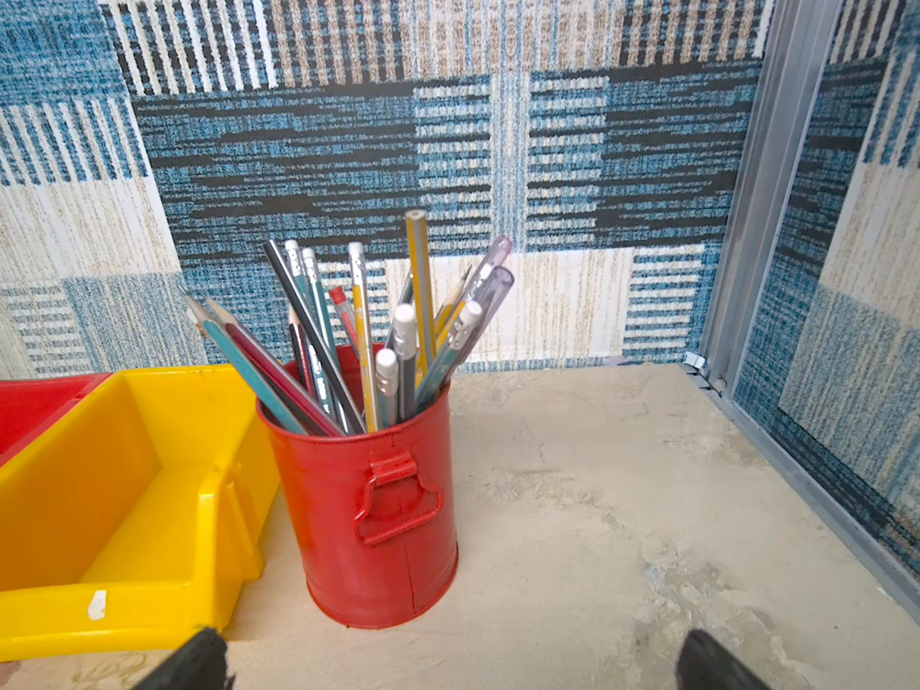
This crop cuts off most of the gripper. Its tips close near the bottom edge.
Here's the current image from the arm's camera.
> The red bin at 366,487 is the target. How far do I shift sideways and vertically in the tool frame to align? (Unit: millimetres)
35 mm left, then 32 mm down
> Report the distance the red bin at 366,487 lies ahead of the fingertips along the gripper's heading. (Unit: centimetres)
10.1 cm
